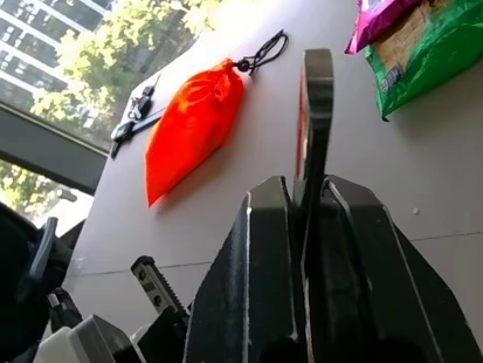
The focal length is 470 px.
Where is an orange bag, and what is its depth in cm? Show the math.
Position in the image: (194, 125)
Endpoints: (178, 92), (231, 129)
Size in the image = √((231 − 178)² + (129 − 92)²) = 65 px
Physical size ≈ 7.9 cm
Distance = focal length × physical size / size in the image = 470 × 7.9 / 65 = 57.1 cm
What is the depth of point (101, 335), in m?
0.21
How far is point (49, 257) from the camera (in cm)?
103.4
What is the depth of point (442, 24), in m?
0.33
